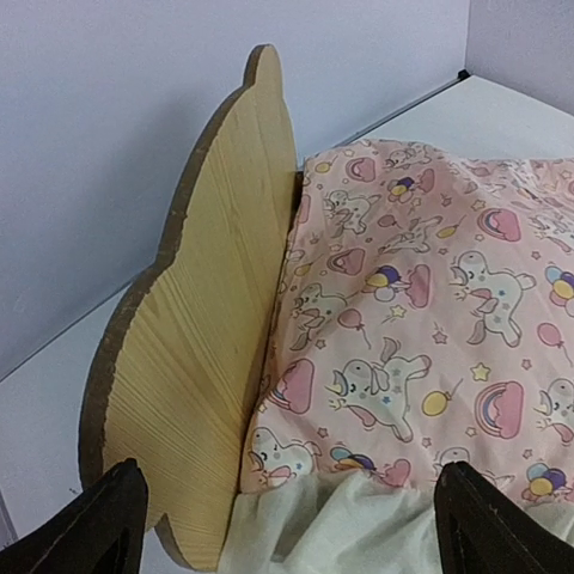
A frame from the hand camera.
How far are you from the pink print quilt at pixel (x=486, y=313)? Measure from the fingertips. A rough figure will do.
20 cm
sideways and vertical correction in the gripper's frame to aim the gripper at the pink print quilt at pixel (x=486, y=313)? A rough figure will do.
right 12 cm; down 4 cm
